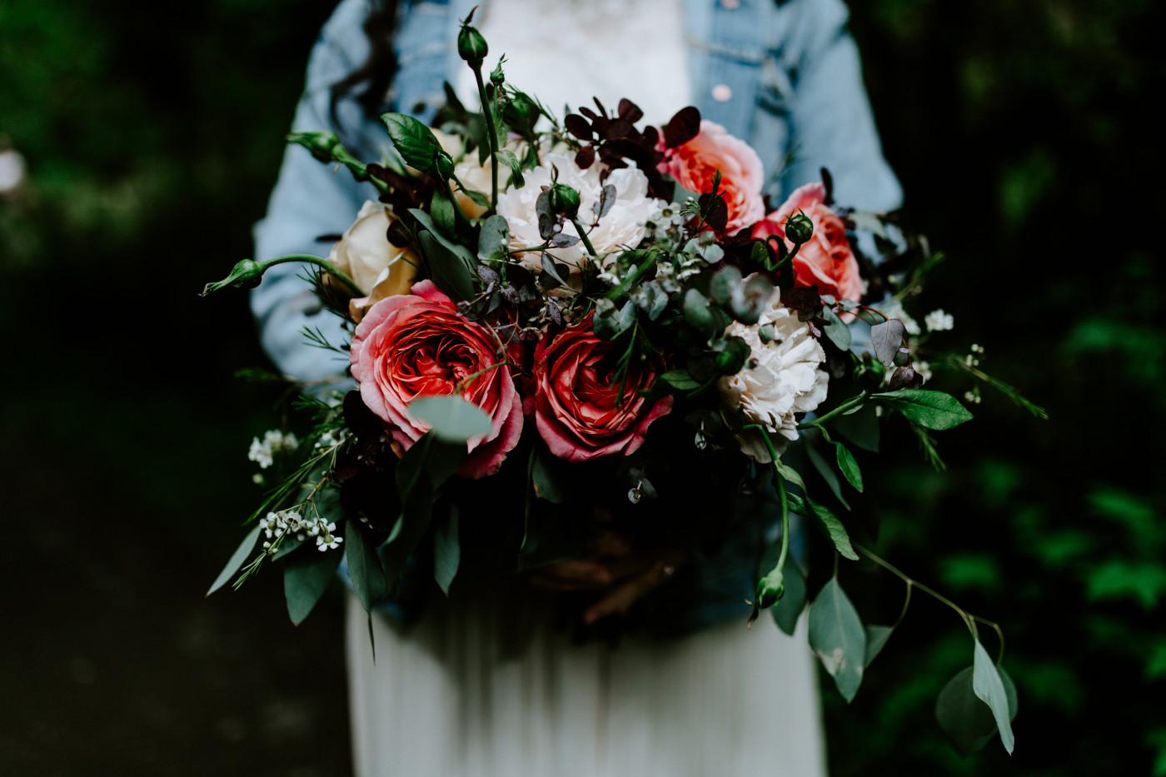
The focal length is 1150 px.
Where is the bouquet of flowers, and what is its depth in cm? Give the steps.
Pixel: (600, 364)
Endpoints: (210, 288), (1038, 410)
Apparent size = √((1038 - 210)² + (410 - 288)²) = 837 px
Physical size ≈ 43.9 cm
Distance = focal length × physical size / apparent size = 1150 × 43.9 / 837 = 60.3 cm
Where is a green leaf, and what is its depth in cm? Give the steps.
Pixel: (839, 637)
Endpoints: (825, 584), (851, 699)
Apparent size = √((851 - 825)² + (699 - 584)²) = 118 px
Physical size ≈ 6.8 cm
Distance = focal length × physical size / apparent size = 1150 × 6.8 / 118 = 66.3 cm
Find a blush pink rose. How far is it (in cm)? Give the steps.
Pixel: (435, 369)
Endpoints: (370, 308), (512, 445)
Apparent size = √((512 - 370)² + (445 - 308)²) = 197 px
Physical size ≈ 10.2 cm
Distance = focal length × physical size / apparent size = 1150 × 10.2 / 197 = 59.5 cm
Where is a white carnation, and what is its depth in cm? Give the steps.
Pixel: (775, 377)
Endpoints: (763, 461), (778, 291)
Apparent size = √((778 - 763)² + (461 - 291)²) = 171 px
Physical size ≈ 8.7 cm
Distance = focal length × physical size / apparent size = 1150 × 8.7 / 171 = 58.5 cm
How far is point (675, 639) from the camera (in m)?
0.801
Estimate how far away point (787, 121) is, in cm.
86.7
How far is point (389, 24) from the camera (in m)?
0.882
